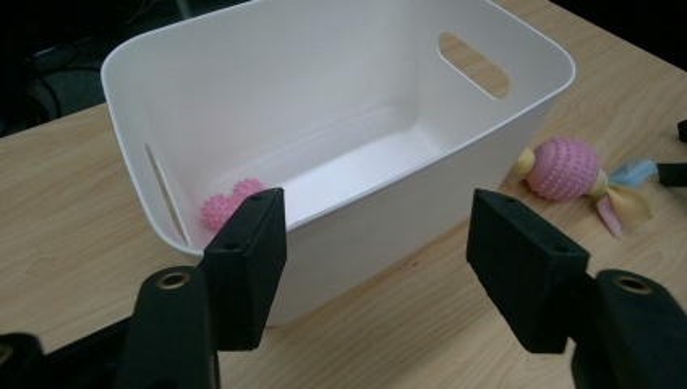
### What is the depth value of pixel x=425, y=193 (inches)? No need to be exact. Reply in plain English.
The camera is separated from pixel x=425, y=193 by 8 inches.

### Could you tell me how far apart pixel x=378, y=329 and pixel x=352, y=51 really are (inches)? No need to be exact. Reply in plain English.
The distance of pixel x=378, y=329 from pixel x=352, y=51 is about 10 inches.

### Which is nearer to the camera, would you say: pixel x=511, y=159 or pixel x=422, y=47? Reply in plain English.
Comparing pixel x=511, y=159 with pixel x=422, y=47, the nearer to the camera is pixel x=511, y=159.

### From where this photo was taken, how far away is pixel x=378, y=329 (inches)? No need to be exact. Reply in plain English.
From the viewpoint of this photo, pixel x=378, y=329 is 11 inches away.

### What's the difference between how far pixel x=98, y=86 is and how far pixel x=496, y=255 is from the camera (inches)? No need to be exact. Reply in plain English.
The depth of pixel x=98, y=86 exceeds that of pixel x=496, y=255 by 52 inches.

